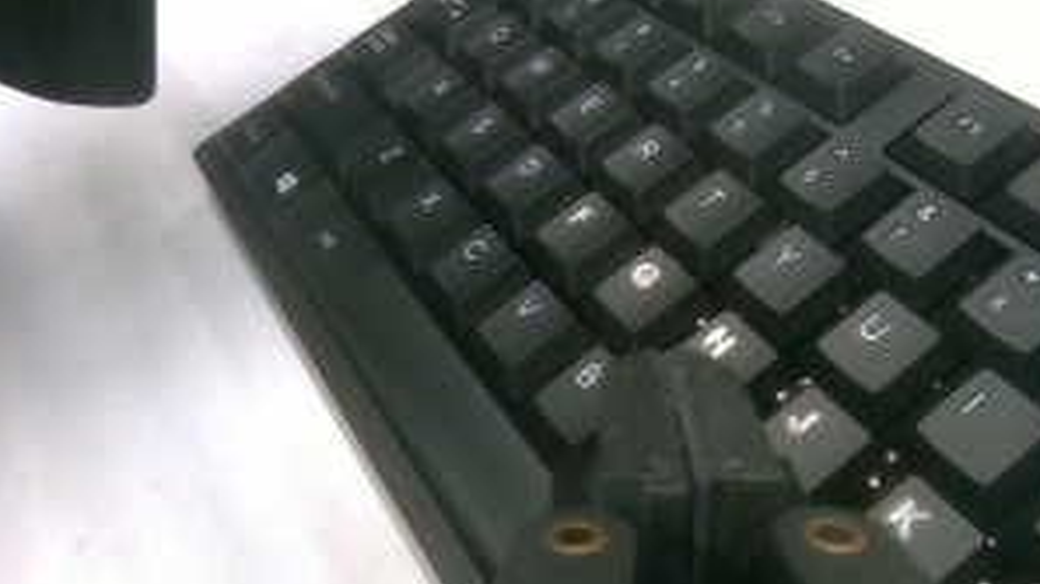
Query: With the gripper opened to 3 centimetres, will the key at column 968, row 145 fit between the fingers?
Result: Yes
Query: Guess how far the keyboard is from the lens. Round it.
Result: 14 centimetres
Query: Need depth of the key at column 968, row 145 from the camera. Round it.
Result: 13 centimetres
